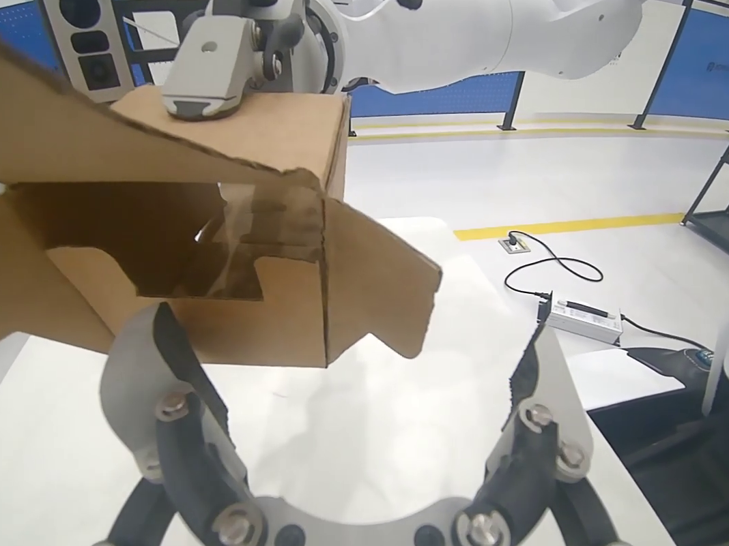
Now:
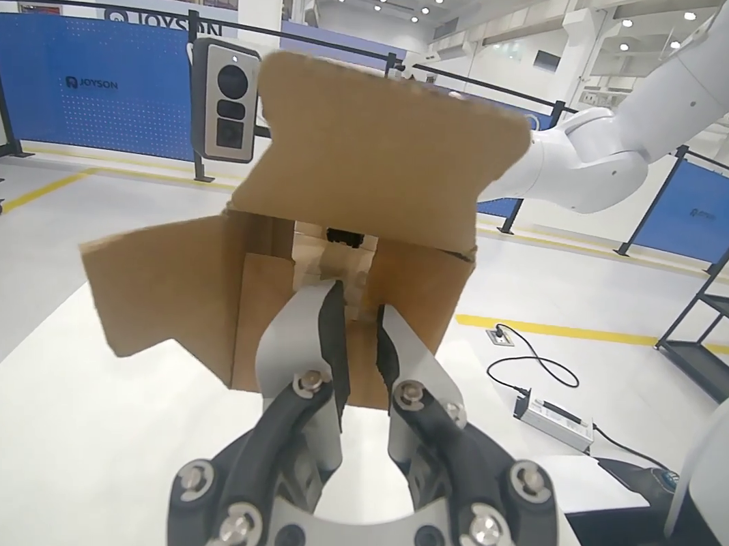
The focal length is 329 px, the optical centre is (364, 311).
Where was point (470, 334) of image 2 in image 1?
[480, 248]
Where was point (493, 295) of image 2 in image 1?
[502, 202]
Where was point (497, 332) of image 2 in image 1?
[511, 240]
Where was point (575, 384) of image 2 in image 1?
[599, 277]
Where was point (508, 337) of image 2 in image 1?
[523, 243]
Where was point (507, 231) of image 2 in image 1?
[508, 127]
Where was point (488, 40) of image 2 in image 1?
out of view
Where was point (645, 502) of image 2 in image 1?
[680, 384]
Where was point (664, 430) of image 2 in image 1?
[696, 308]
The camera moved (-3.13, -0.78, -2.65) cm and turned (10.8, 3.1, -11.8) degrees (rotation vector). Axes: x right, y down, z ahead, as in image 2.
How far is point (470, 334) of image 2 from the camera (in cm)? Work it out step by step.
Match in image 1: (480, 248)
Lens distortion: small
Corrected for the turn = (480, 248) rotated by (-10.8, -3.1, 11.8) degrees = (463, 333)
Shift in x = 463 - 470 = -7 px, too small to triangulate
Estimated depth ≈ 170.8 cm
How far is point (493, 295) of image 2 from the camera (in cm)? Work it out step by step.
Match in image 1: (502, 202)
Lens distortion: small
Corrected for the turn = (502, 202) rotated by (-10.8, -3.1, 11.8) degrees = (489, 295)
Shift in x = 489 - 493 = -4 px, too small to triangulate
Estimated depth ≈ 213.0 cm
